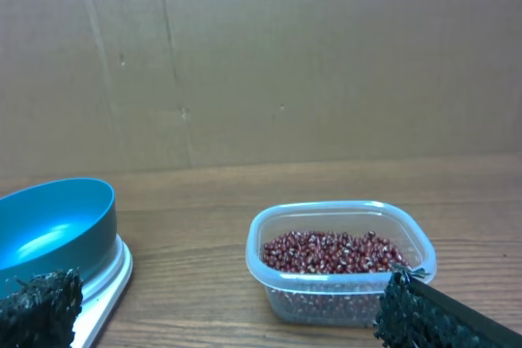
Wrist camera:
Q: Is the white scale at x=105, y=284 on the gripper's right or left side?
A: Left
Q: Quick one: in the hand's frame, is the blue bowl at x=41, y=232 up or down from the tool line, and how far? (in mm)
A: 158 millimeters down
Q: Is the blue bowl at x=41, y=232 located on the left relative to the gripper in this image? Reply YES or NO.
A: YES
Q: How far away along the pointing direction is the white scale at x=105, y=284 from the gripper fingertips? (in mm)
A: 179 millimeters
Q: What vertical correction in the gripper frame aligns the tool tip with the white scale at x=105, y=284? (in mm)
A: 175 millimeters down
